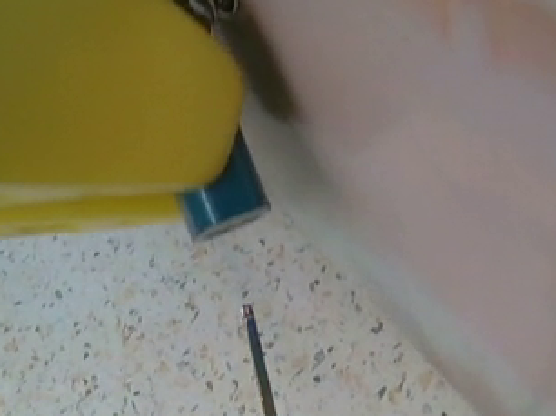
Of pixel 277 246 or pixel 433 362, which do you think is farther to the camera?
pixel 277 246

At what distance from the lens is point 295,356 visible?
0.20 m

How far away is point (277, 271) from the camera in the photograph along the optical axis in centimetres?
21.2

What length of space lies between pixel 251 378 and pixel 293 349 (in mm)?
15

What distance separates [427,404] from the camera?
0.17 m

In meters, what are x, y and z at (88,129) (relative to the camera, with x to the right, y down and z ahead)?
(-0.019, -0.008, 0.074)

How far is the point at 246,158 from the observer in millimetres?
90

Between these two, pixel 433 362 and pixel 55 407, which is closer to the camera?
pixel 433 362

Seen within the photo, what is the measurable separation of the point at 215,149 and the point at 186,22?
0.01 m

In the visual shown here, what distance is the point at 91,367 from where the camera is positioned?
23.0cm

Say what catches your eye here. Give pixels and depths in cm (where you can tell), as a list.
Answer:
- key [264,393]
- padlock [226,202]: 8.8 cm

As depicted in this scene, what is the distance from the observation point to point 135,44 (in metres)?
0.07

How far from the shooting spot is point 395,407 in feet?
0.58

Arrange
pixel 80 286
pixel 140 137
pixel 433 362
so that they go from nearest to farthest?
pixel 140 137, pixel 433 362, pixel 80 286

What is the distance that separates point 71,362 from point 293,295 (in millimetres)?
83

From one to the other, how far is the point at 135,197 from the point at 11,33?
3.8 cm

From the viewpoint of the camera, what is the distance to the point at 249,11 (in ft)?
0.30

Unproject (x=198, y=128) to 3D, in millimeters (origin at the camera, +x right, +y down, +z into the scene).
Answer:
(-9, -9, 82)
